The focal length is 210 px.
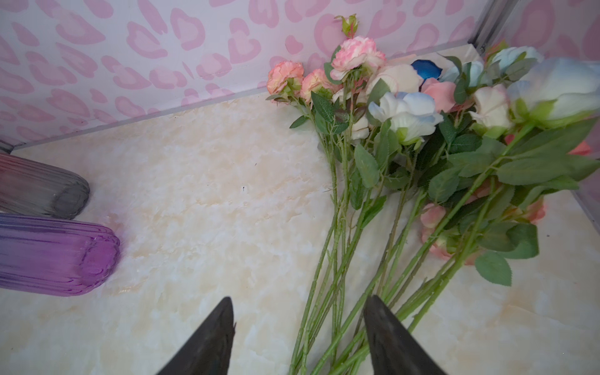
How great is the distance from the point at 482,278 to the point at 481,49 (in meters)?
0.418

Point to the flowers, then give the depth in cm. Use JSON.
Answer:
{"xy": [389, 182], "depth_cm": 29.3}

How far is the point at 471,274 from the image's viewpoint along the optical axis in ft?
0.855

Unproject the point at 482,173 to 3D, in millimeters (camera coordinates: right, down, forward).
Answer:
(208, -15, 236)

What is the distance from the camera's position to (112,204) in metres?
0.410

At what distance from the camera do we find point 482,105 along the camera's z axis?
25.5cm

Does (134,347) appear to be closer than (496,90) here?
No

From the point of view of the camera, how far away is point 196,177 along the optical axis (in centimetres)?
39.9

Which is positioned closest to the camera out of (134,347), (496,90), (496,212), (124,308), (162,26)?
(496,212)

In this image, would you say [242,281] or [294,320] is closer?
[294,320]

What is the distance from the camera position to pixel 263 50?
42.2cm

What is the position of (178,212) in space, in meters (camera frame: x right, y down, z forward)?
(-0.213, 0.040, 0.376)

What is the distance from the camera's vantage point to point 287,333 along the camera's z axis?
27.3cm

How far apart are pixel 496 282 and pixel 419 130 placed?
0.176 m

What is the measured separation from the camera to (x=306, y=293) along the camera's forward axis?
0.287m

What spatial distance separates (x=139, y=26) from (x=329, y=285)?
20.20 inches

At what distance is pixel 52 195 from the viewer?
0.370 meters

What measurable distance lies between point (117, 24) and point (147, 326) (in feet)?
1.538
